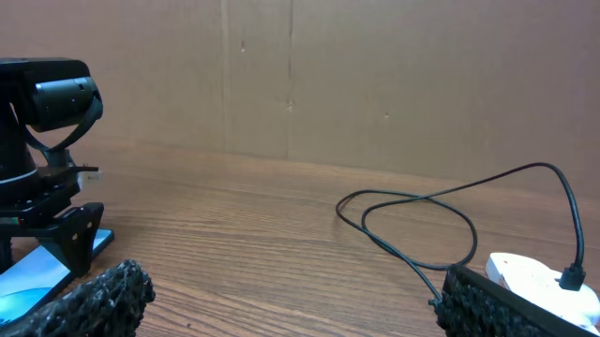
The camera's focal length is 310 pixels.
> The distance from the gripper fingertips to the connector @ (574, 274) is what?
31.9 centimetres.
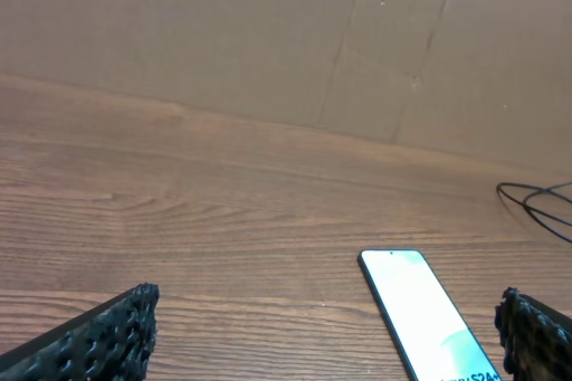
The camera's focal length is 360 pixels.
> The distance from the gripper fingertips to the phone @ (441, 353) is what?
23.7 centimetres.
